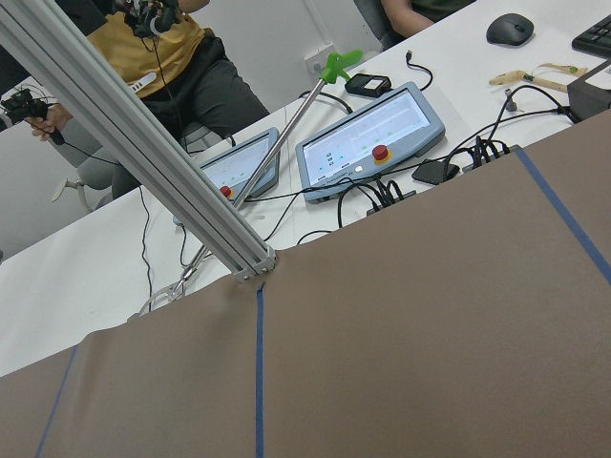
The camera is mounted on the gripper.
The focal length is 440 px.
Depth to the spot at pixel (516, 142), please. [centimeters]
73.7 centimeters

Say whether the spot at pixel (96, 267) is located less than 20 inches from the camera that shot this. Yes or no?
No

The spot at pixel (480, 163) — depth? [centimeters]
65.0 centimeters

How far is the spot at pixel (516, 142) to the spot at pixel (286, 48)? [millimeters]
1850 millimeters

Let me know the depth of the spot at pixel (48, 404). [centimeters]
73.1 centimeters

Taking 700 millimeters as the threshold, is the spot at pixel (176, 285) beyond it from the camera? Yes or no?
Yes

